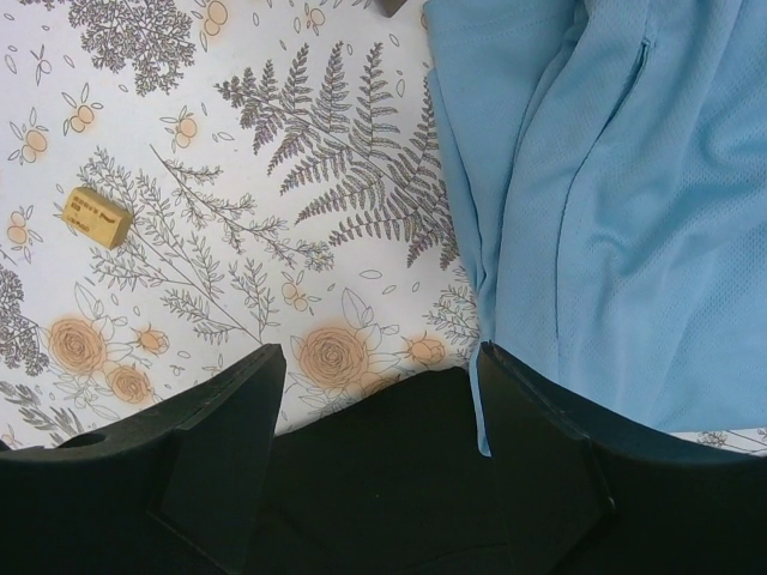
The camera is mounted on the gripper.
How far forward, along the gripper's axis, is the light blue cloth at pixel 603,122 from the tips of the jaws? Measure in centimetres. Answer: 10 centimetres.
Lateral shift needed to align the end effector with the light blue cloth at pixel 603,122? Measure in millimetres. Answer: Right 93 millimetres.
